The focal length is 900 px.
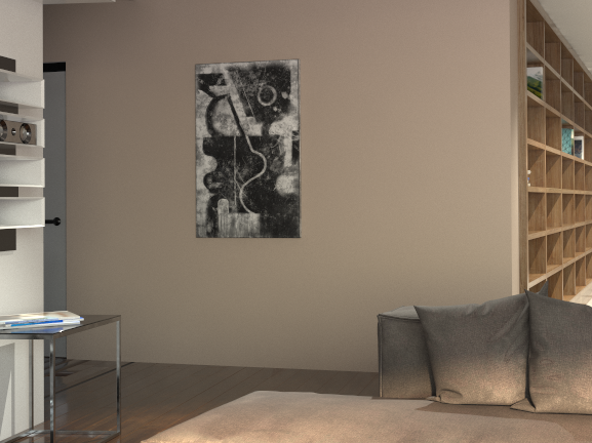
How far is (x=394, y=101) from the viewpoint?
5693 mm

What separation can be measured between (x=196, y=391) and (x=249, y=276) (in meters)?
0.97

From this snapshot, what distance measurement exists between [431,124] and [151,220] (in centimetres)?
209

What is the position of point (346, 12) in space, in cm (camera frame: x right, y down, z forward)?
(32, -135, 581)

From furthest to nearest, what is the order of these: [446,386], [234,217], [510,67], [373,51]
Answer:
[234,217], [373,51], [510,67], [446,386]

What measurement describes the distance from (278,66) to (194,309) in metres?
1.73

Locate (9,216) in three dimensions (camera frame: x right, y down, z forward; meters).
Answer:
(-1.29, -0.03, 4.44)

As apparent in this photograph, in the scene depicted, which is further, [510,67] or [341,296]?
[341,296]

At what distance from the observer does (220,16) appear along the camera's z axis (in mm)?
6193

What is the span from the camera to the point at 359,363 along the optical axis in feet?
19.1

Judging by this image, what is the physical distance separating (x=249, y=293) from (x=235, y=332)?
0.92 feet

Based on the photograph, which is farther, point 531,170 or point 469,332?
point 531,170

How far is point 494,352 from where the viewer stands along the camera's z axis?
9.52ft

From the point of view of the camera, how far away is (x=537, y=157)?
21.4 ft

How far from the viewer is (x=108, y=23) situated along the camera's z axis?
6.55m

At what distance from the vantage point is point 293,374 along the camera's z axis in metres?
5.82

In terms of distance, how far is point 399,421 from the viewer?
2.74 metres

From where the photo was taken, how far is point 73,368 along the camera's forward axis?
6.35m

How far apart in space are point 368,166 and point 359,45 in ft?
2.56

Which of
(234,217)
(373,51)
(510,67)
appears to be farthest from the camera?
(234,217)

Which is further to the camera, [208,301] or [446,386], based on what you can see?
[208,301]

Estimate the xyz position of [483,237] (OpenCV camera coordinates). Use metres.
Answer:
(1.15, 0.10, 5.47)

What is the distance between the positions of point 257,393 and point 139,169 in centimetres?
337
